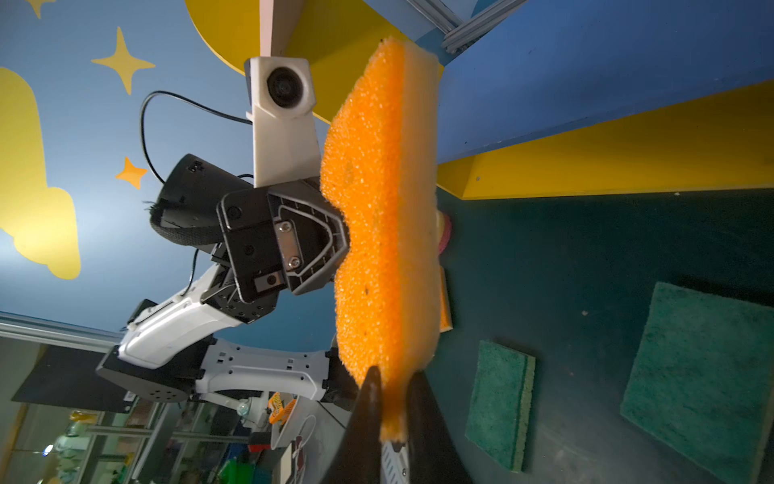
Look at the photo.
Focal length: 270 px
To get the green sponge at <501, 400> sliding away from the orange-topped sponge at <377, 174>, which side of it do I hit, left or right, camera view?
left

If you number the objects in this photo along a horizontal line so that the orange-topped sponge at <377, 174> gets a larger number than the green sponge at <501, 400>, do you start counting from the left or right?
right

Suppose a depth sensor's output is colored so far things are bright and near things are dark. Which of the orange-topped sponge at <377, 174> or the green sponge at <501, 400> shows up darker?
the orange-topped sponge

